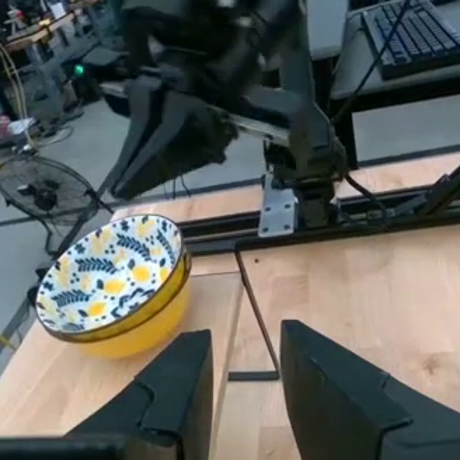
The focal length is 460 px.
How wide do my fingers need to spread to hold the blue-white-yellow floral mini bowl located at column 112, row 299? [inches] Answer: I'd say 4.4in.
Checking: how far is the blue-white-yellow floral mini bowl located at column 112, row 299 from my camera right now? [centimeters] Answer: Close to 36.6cm.
